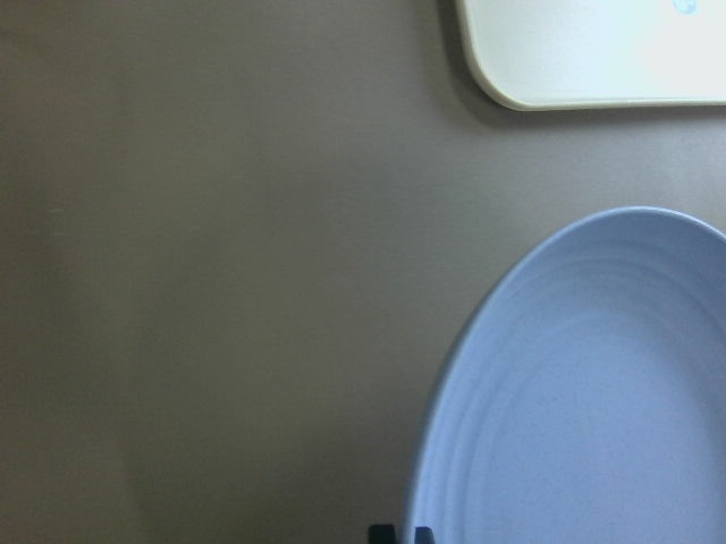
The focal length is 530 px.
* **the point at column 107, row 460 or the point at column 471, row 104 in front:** the point at column 107, row 460
